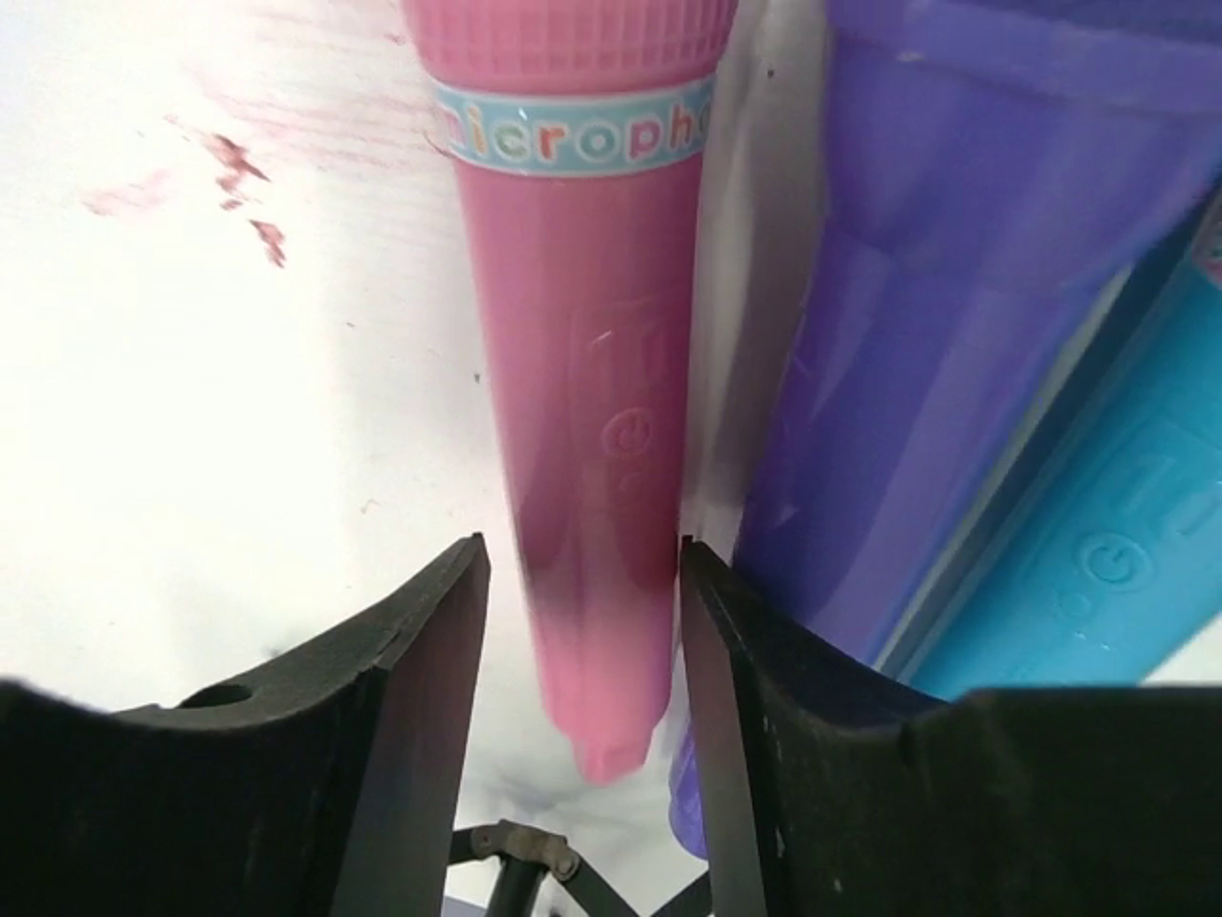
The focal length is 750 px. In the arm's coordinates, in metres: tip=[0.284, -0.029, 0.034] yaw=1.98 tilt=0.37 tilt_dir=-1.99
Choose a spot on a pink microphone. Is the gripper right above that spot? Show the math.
Pink microphone: pixel (575, 104)
Where the gripper would land: (583, 561)
Error right in the image ~ 0.007 m
Error up in the image ~ 0.086 m
Image right, in the arm's axes = (cos(yaw), sin(yaw)) = (cos(1.98), sin(1.98)) = (-0.398, 0.917)
Image up, in the arm's axes = (-sin(yaw), cos(yaw)) = (-0.917, -0.398)
Move = error right * image right + error up * image up = 0.007 * (-0.398, 0.917) + 0.086 * (-0.917, -0.398) = (-0.082, -0.028) m
Target = tip + move = (0.284, -0.029) + (-0.082, -0.028) = (0.202, -0.057) m
Distance to move = sqrt((-0.082)**2 + (-0.028)**2) = 0.087 m
Lined up (within 0.02 m)? 0.087 >= 0.02, so no
